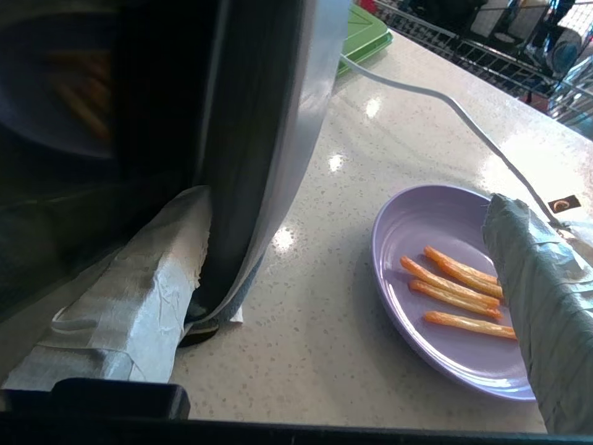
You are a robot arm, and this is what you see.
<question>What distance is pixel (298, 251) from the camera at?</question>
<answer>Around 320 millimetres.</answer>
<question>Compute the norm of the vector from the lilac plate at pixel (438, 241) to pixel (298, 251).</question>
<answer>Around 135 millimetres.</answer>
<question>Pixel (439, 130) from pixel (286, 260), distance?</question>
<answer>Around 283 millimetres.</answer>
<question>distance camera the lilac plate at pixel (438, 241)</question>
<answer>Around 362 millimetres.</answer>
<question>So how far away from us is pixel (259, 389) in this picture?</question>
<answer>Around 250 millimetres.</answer>
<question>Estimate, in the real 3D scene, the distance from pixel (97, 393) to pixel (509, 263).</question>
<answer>Around 104 millimetres.</answer>
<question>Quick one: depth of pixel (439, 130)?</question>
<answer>Around 478 millimetres.</answer>
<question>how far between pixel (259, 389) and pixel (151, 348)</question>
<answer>Around 185 millimetres.</answer>
